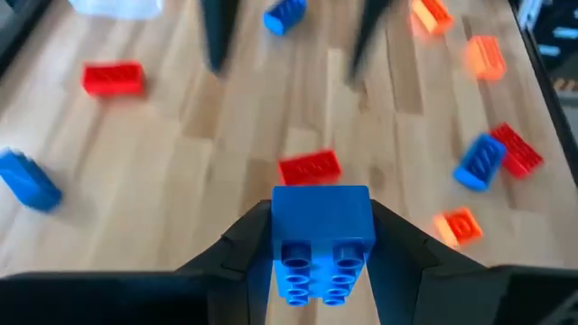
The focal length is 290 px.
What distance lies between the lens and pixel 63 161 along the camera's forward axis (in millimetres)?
324

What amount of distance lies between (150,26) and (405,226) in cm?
46.4

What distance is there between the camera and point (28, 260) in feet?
0.921

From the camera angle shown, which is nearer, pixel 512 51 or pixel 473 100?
pixel 473 100

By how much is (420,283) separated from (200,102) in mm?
355

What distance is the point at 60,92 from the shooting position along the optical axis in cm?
36.0

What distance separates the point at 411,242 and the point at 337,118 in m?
0.314

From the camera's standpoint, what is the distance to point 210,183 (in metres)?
0.327

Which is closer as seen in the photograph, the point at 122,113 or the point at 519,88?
the point at 122,113

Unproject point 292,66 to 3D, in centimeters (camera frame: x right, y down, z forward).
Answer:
(0.2, -13.7, 40.7)

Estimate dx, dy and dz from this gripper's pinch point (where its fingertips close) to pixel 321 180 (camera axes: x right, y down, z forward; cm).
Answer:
(2.2, -0.3, 20.8)

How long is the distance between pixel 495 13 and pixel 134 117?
23.26 inches

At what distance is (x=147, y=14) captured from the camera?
16.69 inches

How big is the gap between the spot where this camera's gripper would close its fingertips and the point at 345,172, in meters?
0.240

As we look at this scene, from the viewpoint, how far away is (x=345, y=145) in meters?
0.359

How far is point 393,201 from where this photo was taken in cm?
33.3

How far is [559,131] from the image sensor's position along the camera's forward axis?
0.393m

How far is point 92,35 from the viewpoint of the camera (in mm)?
403

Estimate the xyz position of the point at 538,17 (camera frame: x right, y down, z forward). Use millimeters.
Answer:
(478, -285, 559)

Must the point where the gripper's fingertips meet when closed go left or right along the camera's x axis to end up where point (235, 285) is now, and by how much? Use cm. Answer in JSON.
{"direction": "left", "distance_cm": 2.1}

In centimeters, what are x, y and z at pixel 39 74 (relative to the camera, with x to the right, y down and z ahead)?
(-32.1, -11.6, 36.9)

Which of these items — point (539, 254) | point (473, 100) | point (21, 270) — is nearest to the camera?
point (21, 270)

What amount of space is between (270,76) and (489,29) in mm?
373

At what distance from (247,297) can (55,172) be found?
13.98 inches

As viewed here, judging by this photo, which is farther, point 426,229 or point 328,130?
point 328,130

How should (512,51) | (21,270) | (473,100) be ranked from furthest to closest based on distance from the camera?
1. (512,51)
2. (473,100)
3. (21,270)

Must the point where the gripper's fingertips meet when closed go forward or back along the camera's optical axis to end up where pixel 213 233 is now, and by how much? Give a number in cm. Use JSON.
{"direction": "forward", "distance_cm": 19.5}
